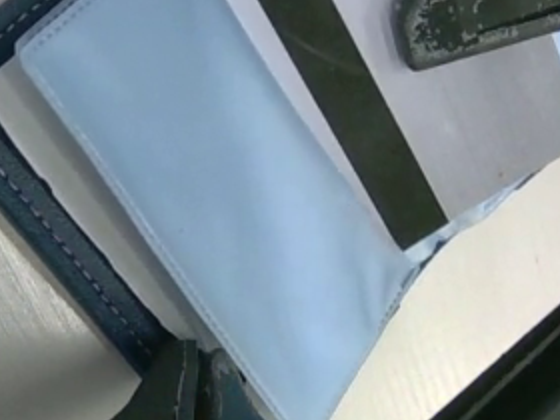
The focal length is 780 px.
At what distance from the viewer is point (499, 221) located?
8.42 inches

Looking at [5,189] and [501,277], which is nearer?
[5,189]

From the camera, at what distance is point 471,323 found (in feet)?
0.68

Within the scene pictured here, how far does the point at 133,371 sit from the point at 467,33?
93 mm

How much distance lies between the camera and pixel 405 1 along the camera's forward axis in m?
0.16

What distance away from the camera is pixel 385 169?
171 millimetres

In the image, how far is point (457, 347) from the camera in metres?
0.20

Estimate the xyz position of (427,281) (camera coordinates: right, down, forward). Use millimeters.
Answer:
(36, 18, 197)

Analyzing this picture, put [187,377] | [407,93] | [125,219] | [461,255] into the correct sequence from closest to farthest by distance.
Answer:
[187,377] → [125,219] → [407,93] → [461,255]

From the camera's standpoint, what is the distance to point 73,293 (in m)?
0.14

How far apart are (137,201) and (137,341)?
0.03 meters

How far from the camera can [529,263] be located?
223 mm

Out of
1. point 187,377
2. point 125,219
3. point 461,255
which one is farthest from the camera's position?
point 461,255

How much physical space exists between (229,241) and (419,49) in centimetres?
5.4

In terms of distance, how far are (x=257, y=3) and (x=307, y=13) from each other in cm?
1.1

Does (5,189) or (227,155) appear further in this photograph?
(227,155)

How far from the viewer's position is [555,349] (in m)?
0.23

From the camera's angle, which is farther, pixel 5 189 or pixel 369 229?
pixel 369 229

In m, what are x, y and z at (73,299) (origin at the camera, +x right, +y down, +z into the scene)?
(-0.038, 0.016, 0.139)

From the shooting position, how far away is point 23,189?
13.1 centimetres

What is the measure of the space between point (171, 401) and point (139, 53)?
0.07 m

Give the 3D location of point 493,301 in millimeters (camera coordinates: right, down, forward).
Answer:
(56, 24, 214)
